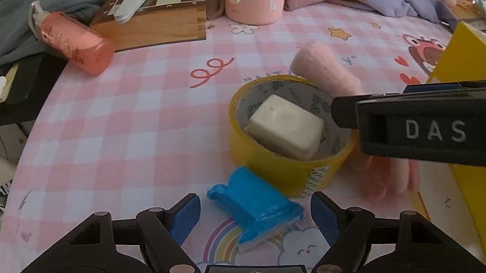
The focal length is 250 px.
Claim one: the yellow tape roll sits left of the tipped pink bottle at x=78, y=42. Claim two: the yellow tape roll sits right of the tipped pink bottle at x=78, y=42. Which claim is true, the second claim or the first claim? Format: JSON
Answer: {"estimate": "the second claim"}
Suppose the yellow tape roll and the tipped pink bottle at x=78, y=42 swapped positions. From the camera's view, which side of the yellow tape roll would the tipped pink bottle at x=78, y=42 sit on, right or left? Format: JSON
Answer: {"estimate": "right"}
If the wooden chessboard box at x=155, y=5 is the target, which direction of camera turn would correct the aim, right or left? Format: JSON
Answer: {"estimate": "left"}
